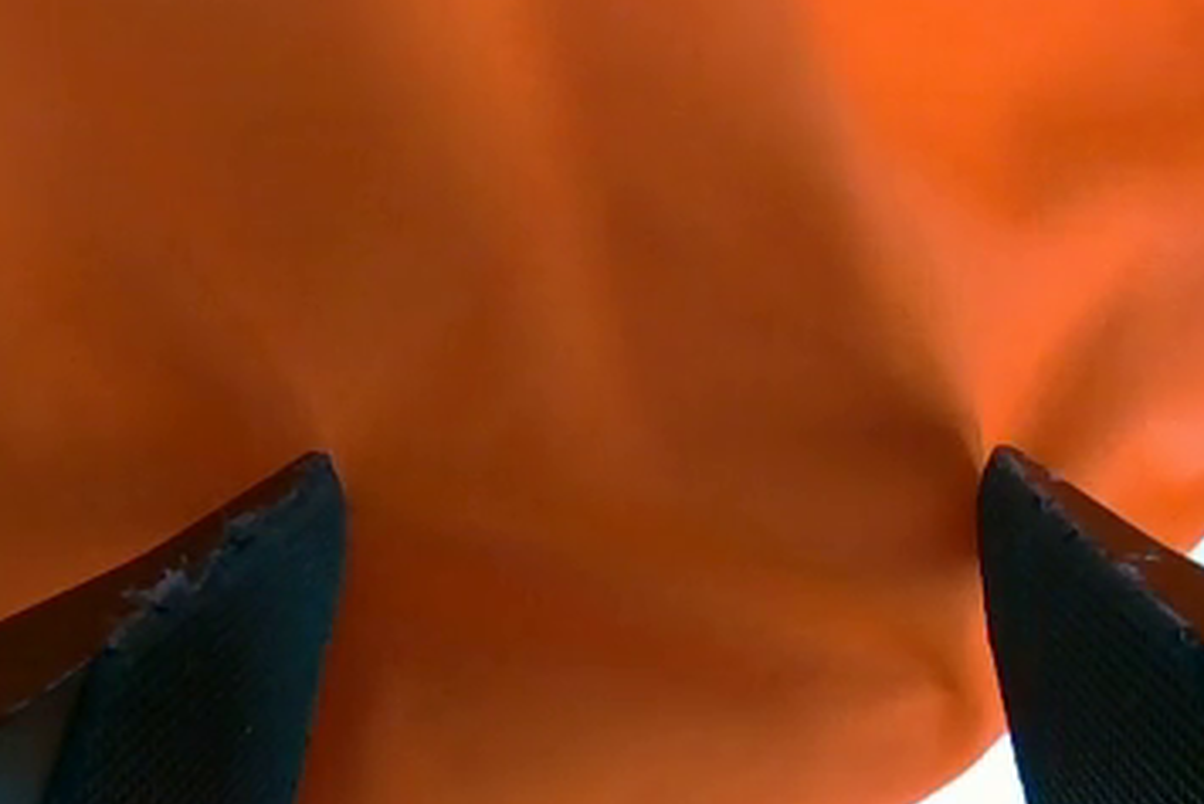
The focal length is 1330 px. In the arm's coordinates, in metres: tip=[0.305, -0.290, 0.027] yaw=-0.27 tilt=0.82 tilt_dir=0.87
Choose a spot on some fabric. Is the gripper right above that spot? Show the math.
Fabric: at (646, 28)
Going straight down, the gripper lands at: (653, 487)
Error right in the picture ~ 0.000 m
Error up in the picture ~ 0.050 m
Picture right, in the arm's axes = (cos(yaw), sin(yaw)) = (cos(-0.27), sin(-0.27)) = (0.964, -0.267)
Picture up, in the arm's axes = (-sin(yaw), cos(yaw)) = (0.267, 0.964)
Move = error right * picture right + error up * picture up = 0.000 * (0.964, -0.267) + 0.050 * (0.267, 0.964) = (0.013, 0.048) m
Goal = tip + move = (0.305, -0.290) + (0.013, 0.048) = (0.318, -0.242) m
Length of the move = sqrt(0.013**2 + 0.048**2) = 0.050 m
Lined up (within 0.02 m)? 0.050 >= 0.02, so no
